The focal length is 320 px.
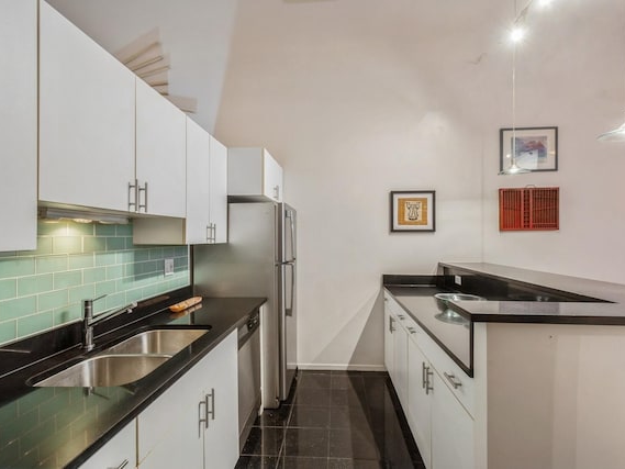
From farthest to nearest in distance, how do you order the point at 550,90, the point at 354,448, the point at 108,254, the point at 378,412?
the point at 550,90, the point at 378,412, the point at 354,448, the point at 108,254

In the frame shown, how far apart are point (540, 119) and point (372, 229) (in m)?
1.97

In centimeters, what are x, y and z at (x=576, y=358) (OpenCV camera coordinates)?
(92, 43, 112)

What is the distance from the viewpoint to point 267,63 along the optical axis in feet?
10.8

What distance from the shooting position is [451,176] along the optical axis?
10.7 feet

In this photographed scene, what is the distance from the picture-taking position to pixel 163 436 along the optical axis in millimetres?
1148

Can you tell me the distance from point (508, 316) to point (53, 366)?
67.6 inches

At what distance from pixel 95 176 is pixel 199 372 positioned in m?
0.92

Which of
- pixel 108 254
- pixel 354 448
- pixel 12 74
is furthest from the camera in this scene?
pixel 354 448

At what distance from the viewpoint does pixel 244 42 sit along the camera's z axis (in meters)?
3.17

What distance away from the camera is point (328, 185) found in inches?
131

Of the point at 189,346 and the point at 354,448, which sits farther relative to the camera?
the point at 354,448

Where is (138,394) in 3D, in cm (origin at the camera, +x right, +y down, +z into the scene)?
(-55, 51, 103)

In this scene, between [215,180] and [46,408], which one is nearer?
[46,408]

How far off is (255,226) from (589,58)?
360cm

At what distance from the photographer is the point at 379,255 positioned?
3.31 meters

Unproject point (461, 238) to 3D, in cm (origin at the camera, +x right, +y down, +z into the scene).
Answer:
(150, 4, 326)

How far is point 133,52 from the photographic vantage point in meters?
2.42

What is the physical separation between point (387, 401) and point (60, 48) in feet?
9.71

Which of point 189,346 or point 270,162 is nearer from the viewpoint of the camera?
point 189,346

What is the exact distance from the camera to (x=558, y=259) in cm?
315

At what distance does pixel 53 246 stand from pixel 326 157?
8.05 ft

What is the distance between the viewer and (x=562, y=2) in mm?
2840
